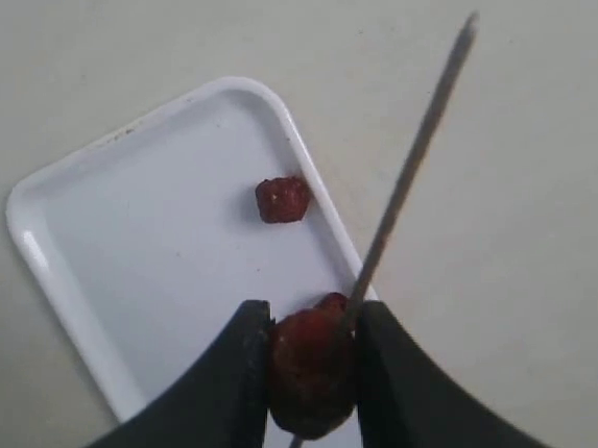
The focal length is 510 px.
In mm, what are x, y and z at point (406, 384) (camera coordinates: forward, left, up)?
(82, -17, -25)

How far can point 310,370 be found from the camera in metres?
0.105

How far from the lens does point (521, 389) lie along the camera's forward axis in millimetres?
279

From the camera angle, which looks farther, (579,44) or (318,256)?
(318,256)

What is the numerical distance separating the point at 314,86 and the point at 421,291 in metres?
0.121

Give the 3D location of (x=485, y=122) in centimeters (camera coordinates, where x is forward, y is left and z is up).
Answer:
(24.1, -8.9, 4.8)

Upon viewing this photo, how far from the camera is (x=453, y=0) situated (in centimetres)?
22.7

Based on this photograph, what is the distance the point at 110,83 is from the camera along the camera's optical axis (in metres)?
0.284

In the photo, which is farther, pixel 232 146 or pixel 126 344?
pixel 126 344

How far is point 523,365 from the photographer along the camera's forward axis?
27.5 cm

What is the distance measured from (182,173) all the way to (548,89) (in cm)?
19.0

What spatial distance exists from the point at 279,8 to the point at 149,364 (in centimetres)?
22.9

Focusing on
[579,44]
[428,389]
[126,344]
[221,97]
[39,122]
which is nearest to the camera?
[428,389]

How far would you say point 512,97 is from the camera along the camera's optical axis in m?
0.234

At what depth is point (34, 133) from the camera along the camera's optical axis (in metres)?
0.307

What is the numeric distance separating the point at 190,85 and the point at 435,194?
140 mm

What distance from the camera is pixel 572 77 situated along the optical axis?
0.226 meters

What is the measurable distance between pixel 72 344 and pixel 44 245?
0.071m

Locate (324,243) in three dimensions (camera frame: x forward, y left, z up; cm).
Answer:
(27.9, -1.4, -1.0)

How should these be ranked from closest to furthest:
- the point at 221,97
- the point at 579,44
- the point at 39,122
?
the point at 579,44
the point at 221,97
the point at 39,122

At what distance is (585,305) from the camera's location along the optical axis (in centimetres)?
25.7

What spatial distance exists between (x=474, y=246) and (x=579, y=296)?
0.183 feet

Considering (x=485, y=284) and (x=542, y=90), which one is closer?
(x=542, y=90)
